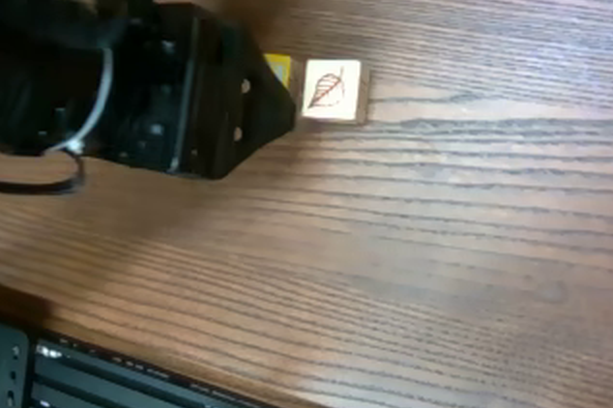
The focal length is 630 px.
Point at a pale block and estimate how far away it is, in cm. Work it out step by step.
Pixel: (333, 99)
Opposite edges: (304, 90), (364, 90)
Apparent span = 364 - 304 = 60 px
Physical span ≈ 3.2 cm
Distance from the camera = focal length × physical span / apparent span = 630 × 3.2 / 60 = 33.6 cm
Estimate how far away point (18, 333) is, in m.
0.45
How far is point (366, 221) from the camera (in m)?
0.36
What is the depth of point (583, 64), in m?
0.31
